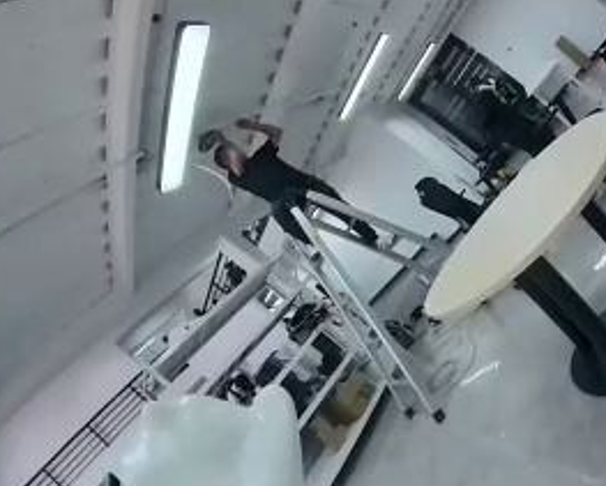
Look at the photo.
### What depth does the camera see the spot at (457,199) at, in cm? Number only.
290.5

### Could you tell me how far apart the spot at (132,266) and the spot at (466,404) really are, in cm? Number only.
264.9

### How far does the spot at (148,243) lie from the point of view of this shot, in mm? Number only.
3076

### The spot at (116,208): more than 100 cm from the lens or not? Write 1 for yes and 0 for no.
1

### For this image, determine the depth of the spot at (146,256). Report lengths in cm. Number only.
314.5

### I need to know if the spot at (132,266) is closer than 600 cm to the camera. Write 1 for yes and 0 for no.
1

